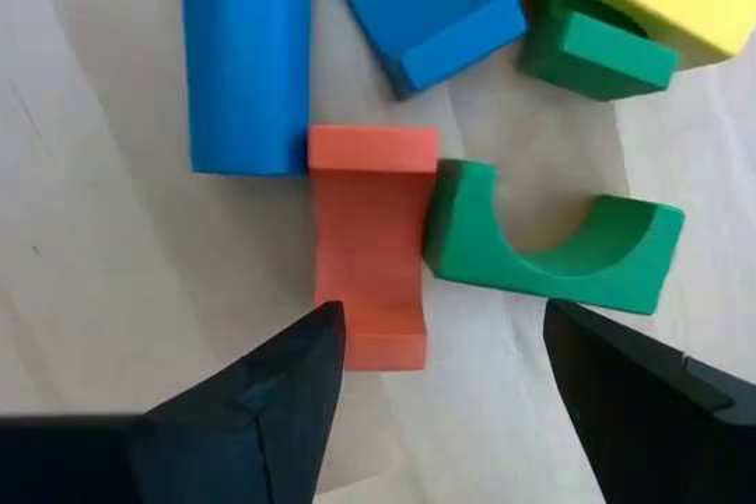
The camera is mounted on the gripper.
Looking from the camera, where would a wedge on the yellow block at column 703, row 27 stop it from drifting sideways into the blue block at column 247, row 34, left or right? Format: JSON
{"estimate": "left"}
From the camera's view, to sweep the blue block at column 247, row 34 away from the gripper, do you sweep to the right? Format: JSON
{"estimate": "no"}
